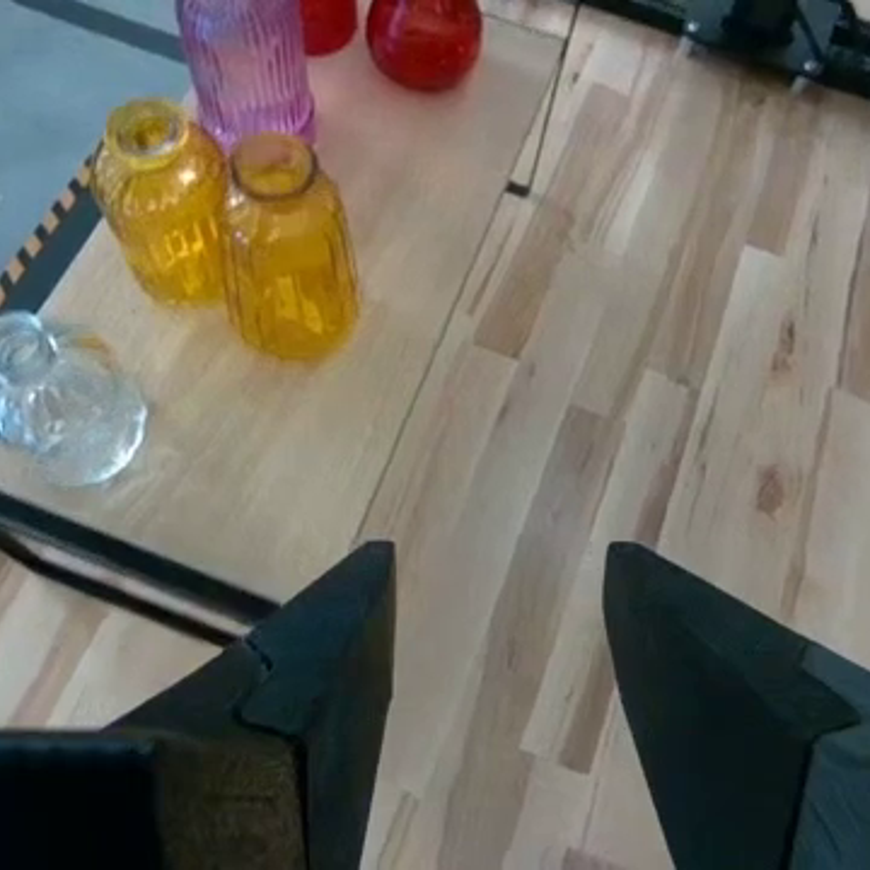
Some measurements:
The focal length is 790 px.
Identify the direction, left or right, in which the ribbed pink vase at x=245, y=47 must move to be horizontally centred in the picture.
Right
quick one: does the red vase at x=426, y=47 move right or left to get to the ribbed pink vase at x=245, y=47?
Left
